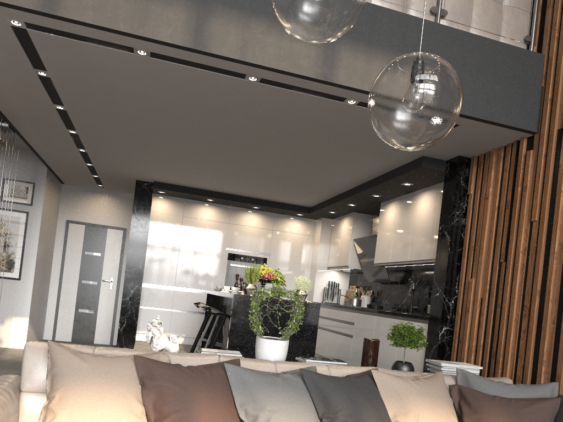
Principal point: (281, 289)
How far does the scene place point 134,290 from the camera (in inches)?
281

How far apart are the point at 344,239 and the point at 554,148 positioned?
4.01 metres

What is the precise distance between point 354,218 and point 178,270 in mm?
2854

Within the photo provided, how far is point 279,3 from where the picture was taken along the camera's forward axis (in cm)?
115

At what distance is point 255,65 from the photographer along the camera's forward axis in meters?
3.11

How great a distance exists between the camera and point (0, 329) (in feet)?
22.5

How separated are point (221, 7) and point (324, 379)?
238 centimetres

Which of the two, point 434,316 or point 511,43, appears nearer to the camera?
point 511,43

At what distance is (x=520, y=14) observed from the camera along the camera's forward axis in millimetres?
3710

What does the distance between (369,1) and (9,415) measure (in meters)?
3.44

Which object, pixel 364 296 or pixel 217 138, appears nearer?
pixel 217 138

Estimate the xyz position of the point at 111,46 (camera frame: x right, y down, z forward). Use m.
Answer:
(-1.09, -1.56, 3.09)

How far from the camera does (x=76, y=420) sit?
209cm

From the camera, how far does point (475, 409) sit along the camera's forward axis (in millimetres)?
2674

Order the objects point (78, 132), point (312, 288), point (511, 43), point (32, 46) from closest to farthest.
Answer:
point (32, 46) → point (511, 43) → point (78, 132) → point (312, 288)

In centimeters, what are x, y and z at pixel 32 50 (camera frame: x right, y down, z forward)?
(-170, -163, 328)

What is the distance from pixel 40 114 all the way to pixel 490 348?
15.0 feet

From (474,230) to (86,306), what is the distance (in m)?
6.49

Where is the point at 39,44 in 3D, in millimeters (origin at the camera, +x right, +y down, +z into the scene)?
(-1587, -1610, 3160)

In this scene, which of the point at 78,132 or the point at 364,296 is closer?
the point at 78,132

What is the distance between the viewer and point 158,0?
2.92 m

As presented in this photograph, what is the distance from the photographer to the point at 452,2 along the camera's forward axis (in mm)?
3552

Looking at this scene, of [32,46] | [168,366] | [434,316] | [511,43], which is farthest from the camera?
[434,316]
